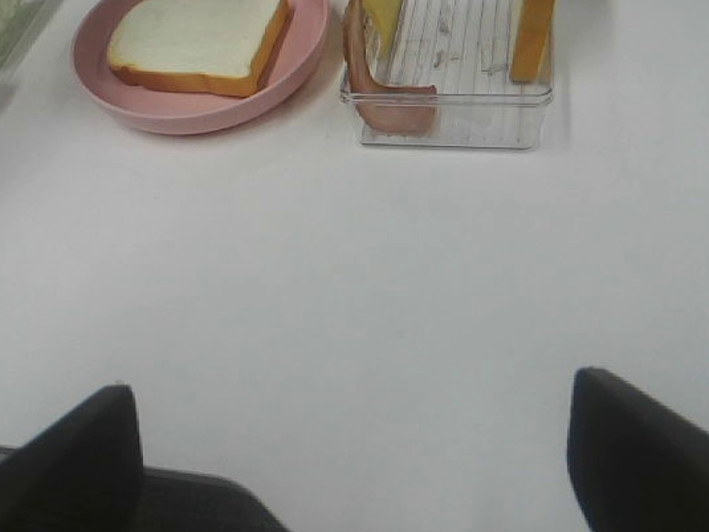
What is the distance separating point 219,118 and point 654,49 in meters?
0.312

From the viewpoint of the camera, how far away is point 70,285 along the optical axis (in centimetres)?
41.9

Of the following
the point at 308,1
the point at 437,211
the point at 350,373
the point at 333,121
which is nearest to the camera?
the point at 350,373

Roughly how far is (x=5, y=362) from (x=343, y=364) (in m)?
0.201

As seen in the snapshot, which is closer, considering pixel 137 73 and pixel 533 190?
pixel 533 190

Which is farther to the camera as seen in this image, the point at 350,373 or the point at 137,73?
the point at 137,73

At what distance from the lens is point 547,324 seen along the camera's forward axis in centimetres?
36.5

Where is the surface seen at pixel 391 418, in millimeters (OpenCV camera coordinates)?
(19, 79, 346)

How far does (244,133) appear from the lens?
48.0 cm

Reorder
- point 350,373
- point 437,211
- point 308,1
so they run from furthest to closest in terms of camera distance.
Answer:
point 308,1, point 437,211, point 350,373

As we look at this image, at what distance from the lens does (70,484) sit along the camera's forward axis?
9.3 cm

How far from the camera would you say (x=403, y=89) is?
432mm

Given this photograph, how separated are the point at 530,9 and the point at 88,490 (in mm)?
407

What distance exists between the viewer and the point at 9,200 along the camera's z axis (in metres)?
0.469

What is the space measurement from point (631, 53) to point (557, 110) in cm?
7.8

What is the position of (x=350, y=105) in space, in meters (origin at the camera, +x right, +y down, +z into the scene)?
(-0.003, -0.104, 0.428)

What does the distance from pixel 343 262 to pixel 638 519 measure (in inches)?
12.30

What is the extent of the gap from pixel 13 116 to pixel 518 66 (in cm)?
38.8

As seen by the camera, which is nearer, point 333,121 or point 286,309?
point 286,309

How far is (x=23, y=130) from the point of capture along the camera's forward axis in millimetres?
511

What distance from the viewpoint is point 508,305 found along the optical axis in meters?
0.375

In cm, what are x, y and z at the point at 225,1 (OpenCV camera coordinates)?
(-10.1, -20.8, 52.0)

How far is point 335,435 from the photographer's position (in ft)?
1.130
